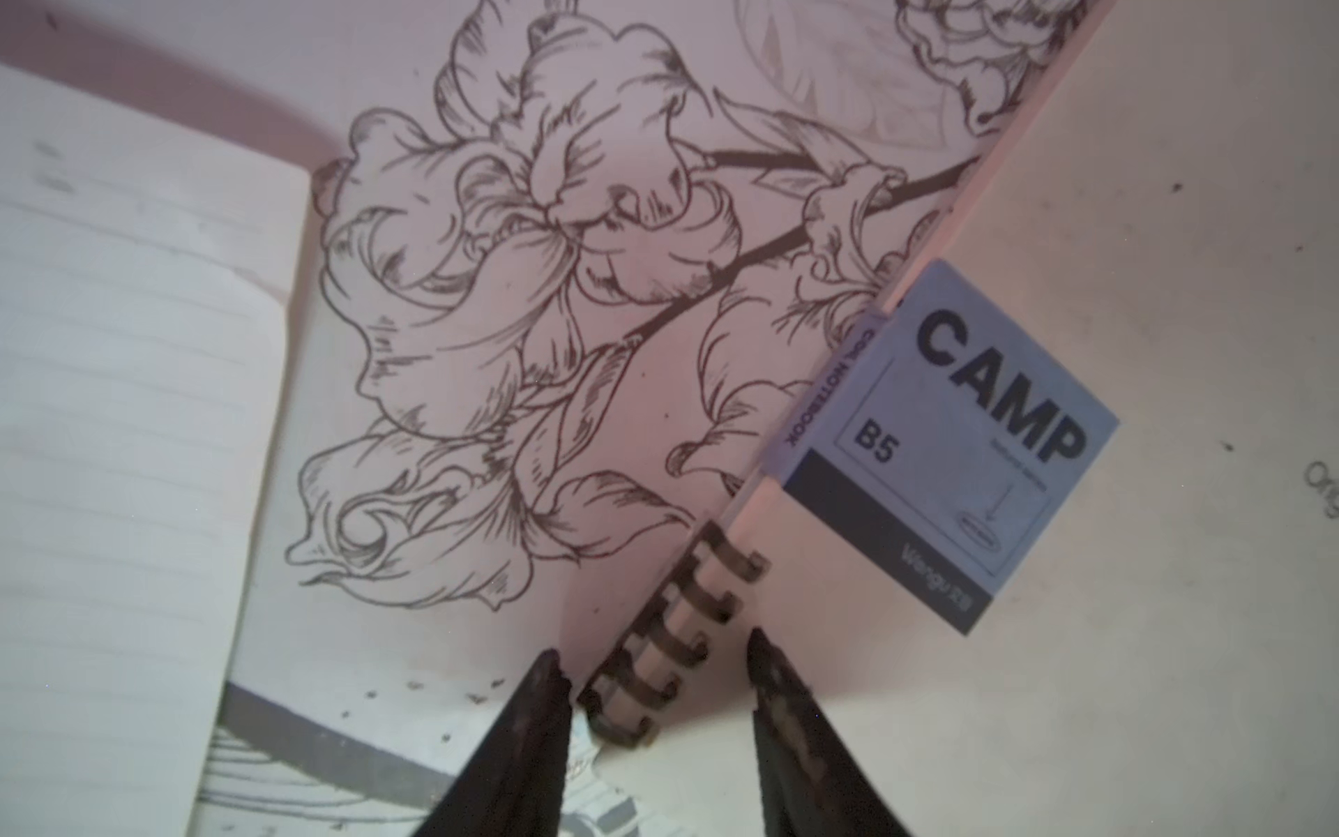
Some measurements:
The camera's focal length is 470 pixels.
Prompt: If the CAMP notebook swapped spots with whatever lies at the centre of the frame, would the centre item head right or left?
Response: right

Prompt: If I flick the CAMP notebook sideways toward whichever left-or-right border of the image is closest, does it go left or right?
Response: right

